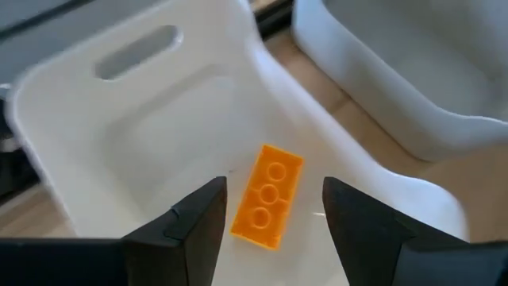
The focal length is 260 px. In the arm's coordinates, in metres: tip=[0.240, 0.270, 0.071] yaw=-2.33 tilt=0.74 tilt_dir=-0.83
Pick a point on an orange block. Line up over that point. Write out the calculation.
Orange block: at (268, 196)
Where the gripper would land: (265, 211)
Gap right in the picture ≈ 0.002 m
Gap up in the picture ≈ 0.010 m
Picture right, in the arm's axes = (cos(yaw), sin(yaw)) = (cos(-2.33), sin(-2.33)) = (-0.688, -0.725)
Picture up, in the arm's axes = (-sin(yaw), cos(yaw)) = (0.725, -0.688)
Move = gap right * picture right + gap up * picture up = 0.002 * (-0.688, -0.725) + 0.010 * (0.725, -0.688) = (0.006, -0.008) m
Goal = tip + move = (0.240, 0.270) + (0.006, -0.008) = (0.246, 0.262) m
Distance to move = sqrt(0.006^2 + (-0.008)^2) = 0.010 m
Lined up before the move (within 0.02 m)? 0.010 < 0.02, so yes
